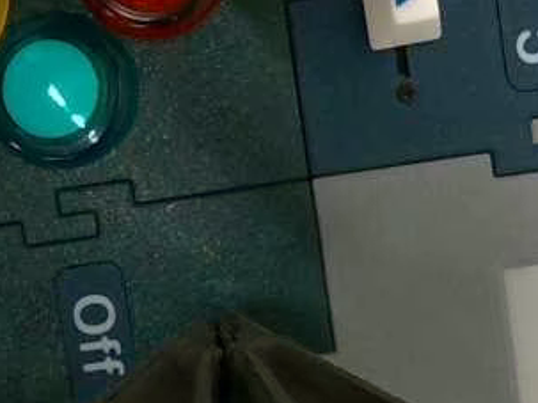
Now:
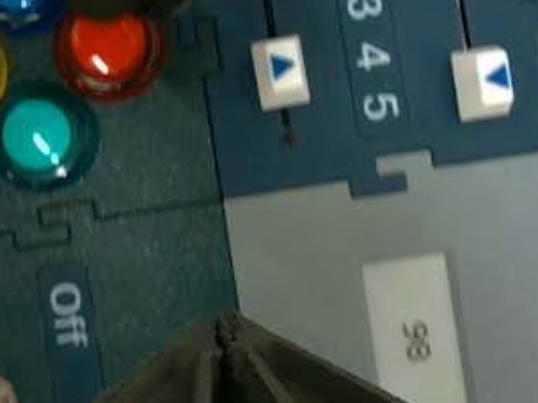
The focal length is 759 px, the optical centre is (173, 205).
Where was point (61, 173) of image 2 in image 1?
[85, 142]
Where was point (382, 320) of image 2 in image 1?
[530, 345]
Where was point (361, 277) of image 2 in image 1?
[501, 287]
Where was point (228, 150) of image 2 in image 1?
[320, 108]
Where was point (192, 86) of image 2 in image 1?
[270, 16]
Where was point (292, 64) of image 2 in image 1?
out of view
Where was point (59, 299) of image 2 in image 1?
[85, 314]
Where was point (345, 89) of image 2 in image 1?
[490, 20]
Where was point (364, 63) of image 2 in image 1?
out of view
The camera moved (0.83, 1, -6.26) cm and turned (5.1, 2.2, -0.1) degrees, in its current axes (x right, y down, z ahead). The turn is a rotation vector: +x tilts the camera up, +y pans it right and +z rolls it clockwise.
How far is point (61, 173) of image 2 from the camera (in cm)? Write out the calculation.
Same point in image 1: (85, 142)
Lens distortion: small
Without the rotation = (85, 142) rotated by (-5.1, -2.2, 0.1) degrees = (56, 209)
Parallax in y = 209 - 173 = 36 px
Pixels from centre = 209 - 205 = 4 px
Depth = (focal length * move down - pixels from centre * move ahead) / parallax = (759 * 1 - 4 * (-6.26)) / 36 = (759 - (-25.04)) / 36 = 784.04 / 36 = 21.8 cm
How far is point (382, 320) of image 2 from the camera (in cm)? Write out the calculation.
Same point in image 1: (530, 345)
Lens distortion: small
Without the rotation = (530, 345) rotated by (-5.1, -2.2, 0.1) degrees = (502, 414)
Parallax in x = 502 - 382 = 120 px
Pixels from centre = 502 - 173 = 329 px
Depth = (focal length * move right - pixels from centre * move ahead) / parallax = (759 * 0.83 - 329 * (-6.26)) / 120 = (629.97 - (-2059.54)) / 120 = 2689.51 / 120 = 22.4 cm
